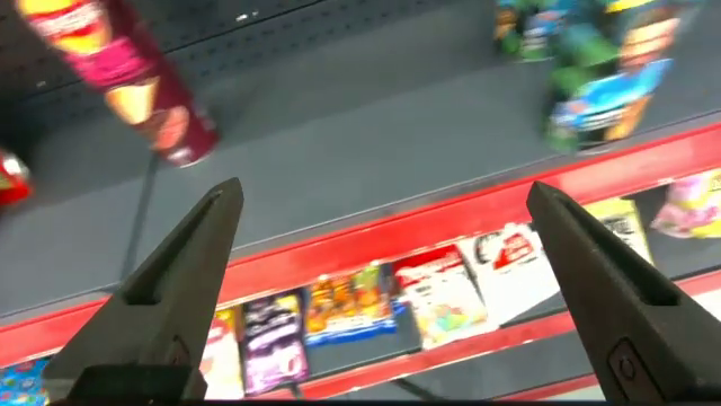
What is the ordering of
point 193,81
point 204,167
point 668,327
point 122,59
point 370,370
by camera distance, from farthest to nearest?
point 370,370
point 193,81
point 204,167
point 122,59
point 668,327

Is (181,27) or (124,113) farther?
(181,27)

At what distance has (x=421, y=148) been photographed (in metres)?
0.33

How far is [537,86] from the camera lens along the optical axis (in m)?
0.34

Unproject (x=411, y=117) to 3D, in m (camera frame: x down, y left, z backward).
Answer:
(-0.088, -0.049, -0.357)

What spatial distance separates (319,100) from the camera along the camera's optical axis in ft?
1.35

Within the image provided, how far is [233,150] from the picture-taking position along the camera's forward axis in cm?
39.4

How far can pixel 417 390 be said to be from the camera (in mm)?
941

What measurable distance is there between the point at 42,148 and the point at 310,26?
40.9cm

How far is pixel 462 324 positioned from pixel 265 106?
46.4 cm

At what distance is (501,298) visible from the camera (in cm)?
62.6

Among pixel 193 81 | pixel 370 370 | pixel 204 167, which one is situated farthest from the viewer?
pixel 370 370

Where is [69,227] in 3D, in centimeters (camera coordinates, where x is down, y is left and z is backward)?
(1.9, 30.6, -38.5)

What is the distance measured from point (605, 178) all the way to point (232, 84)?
0.43 metres

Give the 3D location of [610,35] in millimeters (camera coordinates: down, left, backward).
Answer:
(-105, -150, -221)

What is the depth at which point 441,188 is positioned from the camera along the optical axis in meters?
0.30

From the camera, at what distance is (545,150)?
29.6cm

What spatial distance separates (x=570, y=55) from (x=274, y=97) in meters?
0.31

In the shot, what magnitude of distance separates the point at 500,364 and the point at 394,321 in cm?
46.7

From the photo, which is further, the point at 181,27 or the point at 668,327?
the point at 181,27

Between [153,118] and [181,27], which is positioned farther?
[181,27]

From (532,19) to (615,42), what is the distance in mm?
144

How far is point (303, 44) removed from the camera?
18.98 inches
